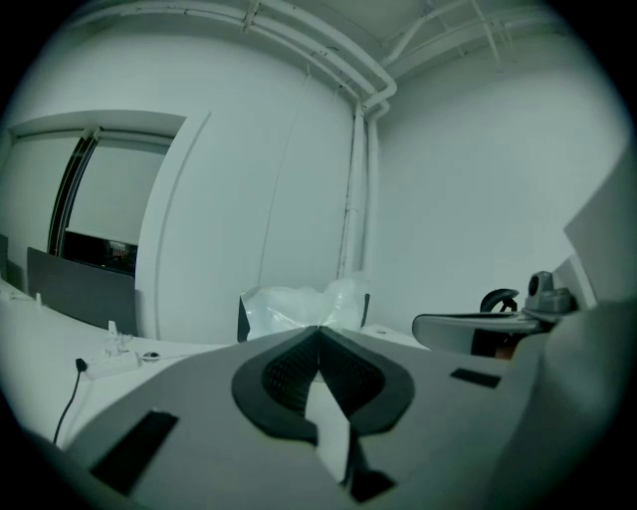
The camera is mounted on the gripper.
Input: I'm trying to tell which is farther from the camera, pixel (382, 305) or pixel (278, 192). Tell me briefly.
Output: Measured from the camera, the farther of pixel (382, 305) and pixel (278, 192) is pixel (382, 305).
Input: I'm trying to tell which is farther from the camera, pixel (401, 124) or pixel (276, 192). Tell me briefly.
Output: Measured from the camera, the farther of pixel (401, 124) and pixel (276, 192) is pixel (401, 124).
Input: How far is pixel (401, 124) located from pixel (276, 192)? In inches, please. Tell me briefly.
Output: Straight-line distance, pixel (401, 124) to pixel (276, 192): 57.1 in.
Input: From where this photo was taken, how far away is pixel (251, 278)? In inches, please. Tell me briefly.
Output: The camera sees pixel (251, 278) at a depth of 26.9 in.
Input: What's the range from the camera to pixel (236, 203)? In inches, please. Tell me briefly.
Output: The estimated depth of pixel (236, 203) from the camera is 25.1 in.
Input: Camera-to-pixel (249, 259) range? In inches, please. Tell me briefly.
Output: Seen from the camera, pixel (249, 259) lies at a depth of 26.7 in.
